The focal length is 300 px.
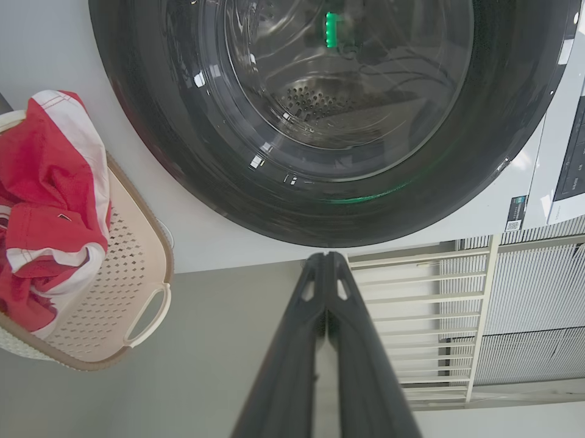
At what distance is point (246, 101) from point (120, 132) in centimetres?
18.4

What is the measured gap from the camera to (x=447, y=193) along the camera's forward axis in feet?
1.236

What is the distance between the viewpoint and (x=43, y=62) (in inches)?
15.97

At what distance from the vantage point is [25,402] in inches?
16.51

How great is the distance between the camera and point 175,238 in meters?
0.565

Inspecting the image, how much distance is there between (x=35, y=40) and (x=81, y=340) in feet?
1.295

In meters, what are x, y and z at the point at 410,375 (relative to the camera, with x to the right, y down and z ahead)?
(1.128, 1.511, 2.647)

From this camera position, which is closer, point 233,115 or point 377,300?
point 233,115

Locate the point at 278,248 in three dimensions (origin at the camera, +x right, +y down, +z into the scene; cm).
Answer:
(-2.4, 5.6, 54.4)

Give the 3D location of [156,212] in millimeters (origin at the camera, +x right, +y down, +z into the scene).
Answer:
(-229, -9, 531)

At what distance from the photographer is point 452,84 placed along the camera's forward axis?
336mm

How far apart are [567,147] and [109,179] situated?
0.656 metres

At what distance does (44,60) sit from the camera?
404mm

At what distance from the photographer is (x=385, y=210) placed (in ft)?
1.365

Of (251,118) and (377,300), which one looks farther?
(377,300)

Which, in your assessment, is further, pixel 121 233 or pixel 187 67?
pixel 121 233

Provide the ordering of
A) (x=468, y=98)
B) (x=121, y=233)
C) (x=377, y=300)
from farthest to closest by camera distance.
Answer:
(x=377, y=300), (x=121, y=233), (x=468, y=98)

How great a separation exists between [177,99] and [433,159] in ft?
1.069

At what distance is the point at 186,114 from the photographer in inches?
15.18

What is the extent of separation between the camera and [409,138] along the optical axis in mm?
384

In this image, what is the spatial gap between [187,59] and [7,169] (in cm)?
24.5

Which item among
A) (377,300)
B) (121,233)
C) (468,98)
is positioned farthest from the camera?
(377,300)

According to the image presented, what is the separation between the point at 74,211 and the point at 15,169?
96 mm
